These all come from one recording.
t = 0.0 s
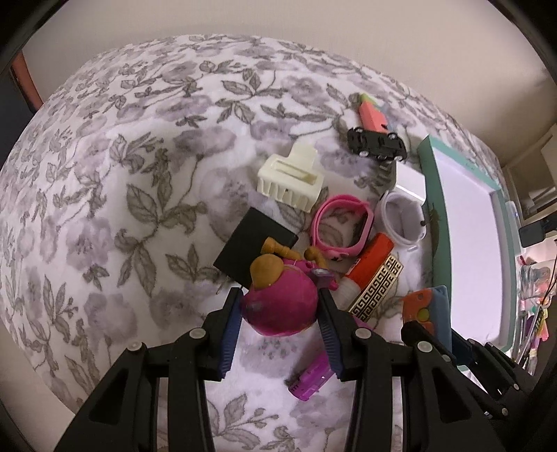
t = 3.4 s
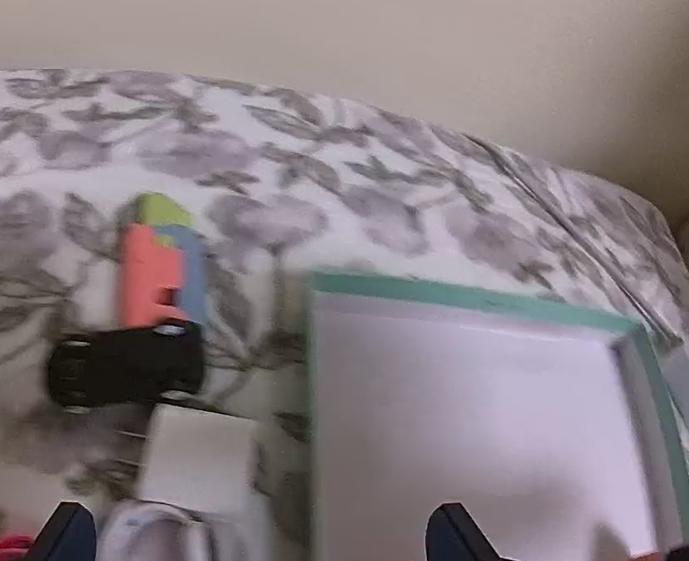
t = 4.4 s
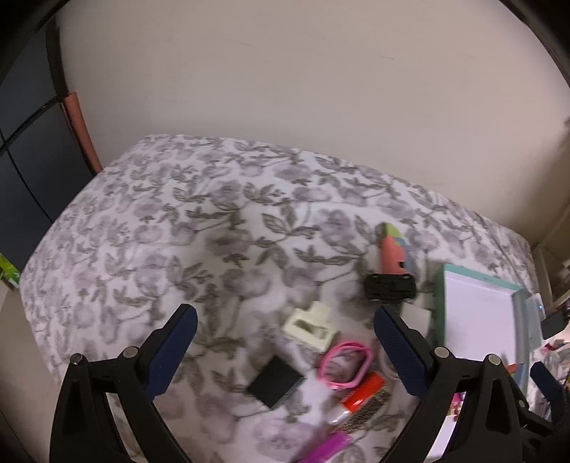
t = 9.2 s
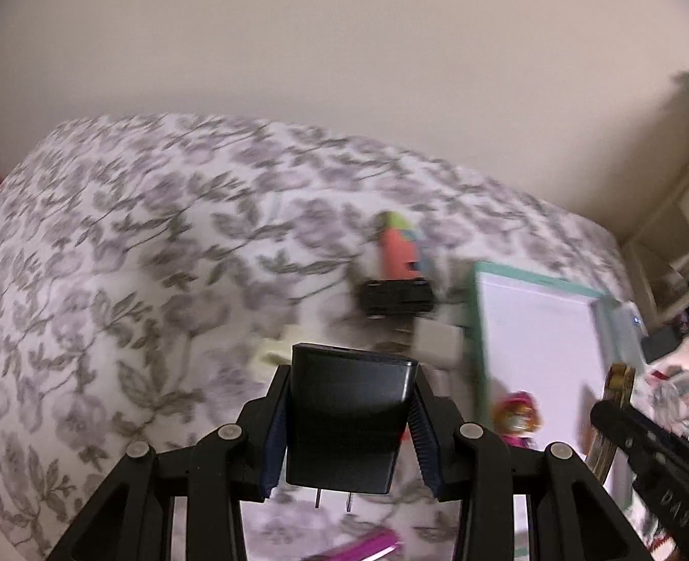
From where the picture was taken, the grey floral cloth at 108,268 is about 27.7 cm away.
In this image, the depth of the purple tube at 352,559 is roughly 16.7 cm.
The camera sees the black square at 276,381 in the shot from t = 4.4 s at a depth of 18.8 cm.
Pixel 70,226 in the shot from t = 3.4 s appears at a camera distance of 26.7 cm.
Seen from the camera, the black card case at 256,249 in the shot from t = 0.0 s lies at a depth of 14.6 cm.
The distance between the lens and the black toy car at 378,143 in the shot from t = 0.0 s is 20.1 cm.
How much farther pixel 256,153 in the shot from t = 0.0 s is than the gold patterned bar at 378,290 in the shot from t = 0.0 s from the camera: 4.0 cm.
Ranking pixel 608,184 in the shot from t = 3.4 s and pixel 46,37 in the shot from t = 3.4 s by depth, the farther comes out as pixel 608,184 in the shot from t = 3.4 s.
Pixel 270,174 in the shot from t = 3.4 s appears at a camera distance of 33.2 cm.
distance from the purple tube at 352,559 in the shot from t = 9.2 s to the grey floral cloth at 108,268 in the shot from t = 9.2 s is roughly 36.7 cm
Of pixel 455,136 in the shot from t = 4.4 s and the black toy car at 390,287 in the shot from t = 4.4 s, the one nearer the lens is the black toy car at 390,287 in the shot from t = 4.4 s.
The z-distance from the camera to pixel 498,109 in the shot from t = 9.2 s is 38.4 cm.
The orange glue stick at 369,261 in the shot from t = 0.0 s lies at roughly 15.9 cm from the camera.
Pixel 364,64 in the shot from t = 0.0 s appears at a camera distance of 30.6 cm.
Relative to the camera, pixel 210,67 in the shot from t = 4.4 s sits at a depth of 40.3 cm.
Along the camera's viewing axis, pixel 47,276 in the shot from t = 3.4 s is 24.3 cm out.
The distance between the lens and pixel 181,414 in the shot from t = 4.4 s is 17.8 cm.
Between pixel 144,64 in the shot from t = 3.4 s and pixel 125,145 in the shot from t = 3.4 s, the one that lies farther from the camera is pixel 144,64 in the shot from t = 3.4 s.
